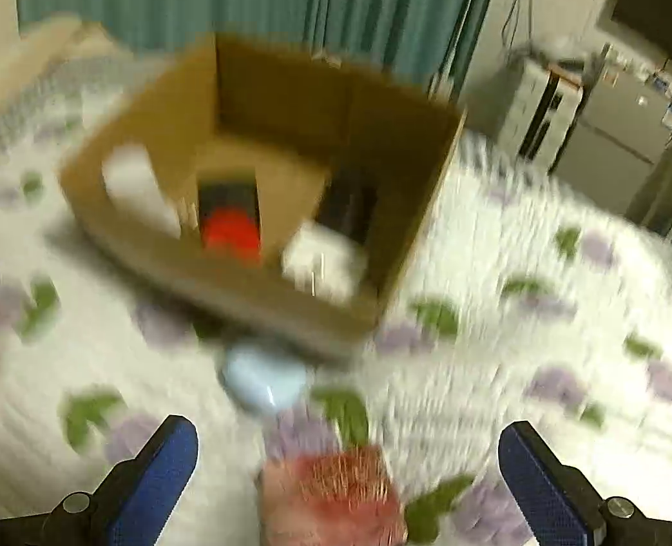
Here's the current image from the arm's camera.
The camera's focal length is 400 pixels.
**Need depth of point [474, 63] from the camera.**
about 5.5ft

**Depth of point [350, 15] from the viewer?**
about 5.9ft

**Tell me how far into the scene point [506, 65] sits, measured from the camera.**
about 5.3ft

